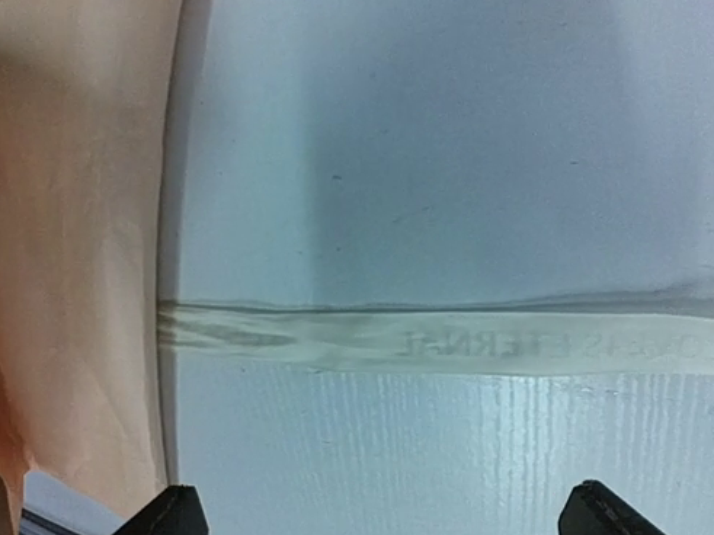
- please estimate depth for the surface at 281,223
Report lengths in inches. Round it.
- The surface at 281,223 sits about 7 inches away.
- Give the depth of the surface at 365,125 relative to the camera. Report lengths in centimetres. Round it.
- I'd say 16 centimetres.
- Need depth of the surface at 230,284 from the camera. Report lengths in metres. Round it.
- Its depth is about 0.20 metres.
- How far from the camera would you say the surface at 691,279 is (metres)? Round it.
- The camera is 0.14 metres from the surface at 691,279.
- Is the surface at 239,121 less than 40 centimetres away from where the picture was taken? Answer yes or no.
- yes
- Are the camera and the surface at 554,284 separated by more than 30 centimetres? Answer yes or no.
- no
